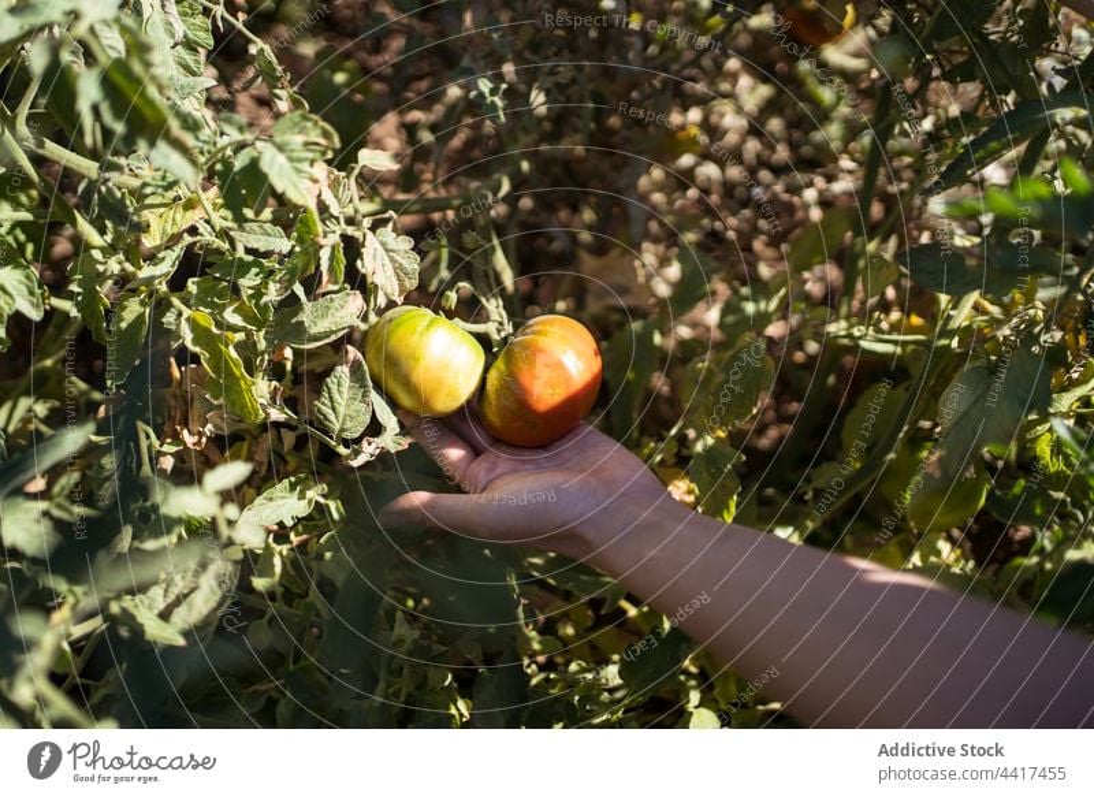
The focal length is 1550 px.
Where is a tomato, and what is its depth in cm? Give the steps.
Location: (542, 382)
Opposite edges: (502, 441), (581, 326)
Span in the image = √((581 − 502)² + (441 − 326)²) = 140 px
Physical span ≈ 7.3 cm
Depth = focal length × physical span / span in the image = 1550 × 7.3 / 140 = 80.8 cm
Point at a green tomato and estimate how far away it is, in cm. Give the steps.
Location: (424, 361)
Opposite edges: (371, 328), (473, 391)
Span in the image = √((473 − 371)² + (391 − 328)²) = 120 px
Physical span ≈ 6.1 cm
Depth = focal length × physical span / span in the image = 1550 × 6.1 / 120 = 78.8 cm
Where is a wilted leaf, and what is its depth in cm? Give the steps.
Location: (223, 367)
Opposite edges: (192, 312), (255, 421)
Span in the image = √((255 − 192)² + (421 − 312)²) = 126 px
Physical span ≈ 5.9 cm
Depth = focal length × physical span / span in the image = 1550 × 5.9 / 126 = 72.6 cm
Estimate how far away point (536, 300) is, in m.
0.955
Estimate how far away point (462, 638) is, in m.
0.828
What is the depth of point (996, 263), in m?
0.706
